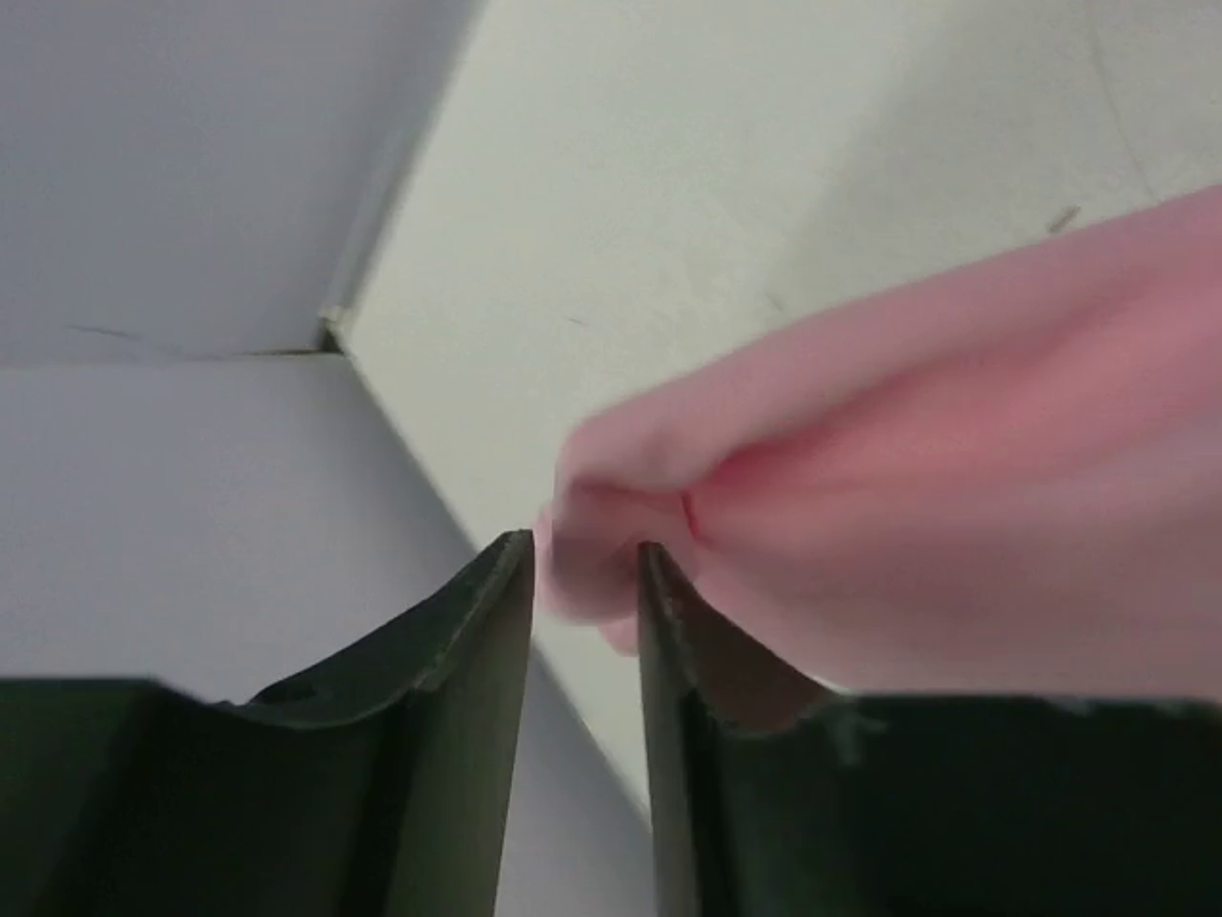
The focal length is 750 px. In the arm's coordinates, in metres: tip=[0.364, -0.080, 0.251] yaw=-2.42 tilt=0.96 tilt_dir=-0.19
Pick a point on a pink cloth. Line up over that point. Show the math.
Pink cloth: at (948, 486)
Where the gripper would land: (856, 469)
Error right in the picture: about 0.022 m
Error up in the picture: about -0.005 m
Picture right, in the arm's axes = (cos(yaw), sin(yaw)) = (cos(-2.42), sin(-2.42)) = (-0.751, -0.661)
Picture up, in the arm's axes = (-sin(yaw), cos(yaw)) = (0.661, -0.751)
Move = error right * picture right + error up * picture up = 0.022 * (-0.751, -0.661) + (-0.005) * (0.661, -0.751) = (-0.020, -0.011) m
Goal = tip + move = (0.364, -0.080) + (-0.020, -0.011) = (0.344, -0.091) m
Length of the move = sqrt((-0.020)^2 + (-0.011)^2) = 0.023 m
Lined up already (within 0.02 m)? 0.023 >= 0.02, so no
